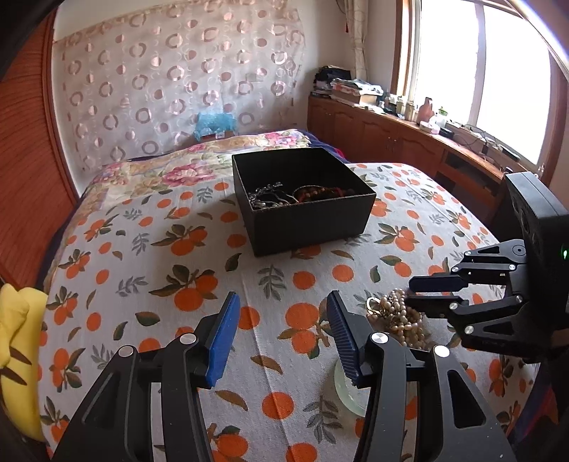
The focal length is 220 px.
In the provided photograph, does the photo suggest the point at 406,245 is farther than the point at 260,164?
No

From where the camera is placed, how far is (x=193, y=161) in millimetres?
1078

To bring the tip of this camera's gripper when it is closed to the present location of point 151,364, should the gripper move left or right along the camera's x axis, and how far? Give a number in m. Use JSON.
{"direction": "left", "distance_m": 0.049}

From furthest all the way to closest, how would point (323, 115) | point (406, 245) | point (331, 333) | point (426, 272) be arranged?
1. point (323, 115)
2. point (406, 245)
3. point (426, 272)
4. point (331, 333)

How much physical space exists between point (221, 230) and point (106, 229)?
18.0cm

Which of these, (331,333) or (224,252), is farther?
(224,252)

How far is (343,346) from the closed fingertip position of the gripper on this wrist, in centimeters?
5.4

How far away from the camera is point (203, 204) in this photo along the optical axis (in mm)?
273

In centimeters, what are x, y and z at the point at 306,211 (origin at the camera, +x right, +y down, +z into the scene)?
(1.9, -2.6, 18.9)

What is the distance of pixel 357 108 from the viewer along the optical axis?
1.435 m

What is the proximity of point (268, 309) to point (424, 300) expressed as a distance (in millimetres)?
134

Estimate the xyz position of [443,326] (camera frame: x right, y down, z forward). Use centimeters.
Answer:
(15.3, 8.1, 15.8)

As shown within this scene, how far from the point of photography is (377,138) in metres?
1.379

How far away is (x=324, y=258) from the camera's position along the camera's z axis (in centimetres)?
21.5

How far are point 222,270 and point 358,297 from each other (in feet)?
0.417

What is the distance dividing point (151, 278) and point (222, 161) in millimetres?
1017

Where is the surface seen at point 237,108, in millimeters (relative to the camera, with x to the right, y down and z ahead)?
(-437, -1235, 1728)

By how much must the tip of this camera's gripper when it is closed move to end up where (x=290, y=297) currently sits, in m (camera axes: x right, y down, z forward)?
(0.005, 0.013, 0.052)

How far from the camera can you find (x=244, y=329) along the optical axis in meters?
0.159

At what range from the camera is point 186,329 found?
15.3cm

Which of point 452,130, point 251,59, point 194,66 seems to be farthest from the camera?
point 251,59

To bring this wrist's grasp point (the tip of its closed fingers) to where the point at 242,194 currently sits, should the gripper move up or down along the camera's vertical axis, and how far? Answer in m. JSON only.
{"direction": "up", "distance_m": 0.082}

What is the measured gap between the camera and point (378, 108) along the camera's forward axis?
4.575ft

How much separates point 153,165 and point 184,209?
1.078 m

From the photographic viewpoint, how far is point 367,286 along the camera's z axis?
0.192m

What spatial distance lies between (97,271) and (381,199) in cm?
39.3

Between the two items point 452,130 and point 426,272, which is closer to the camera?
point 426,272
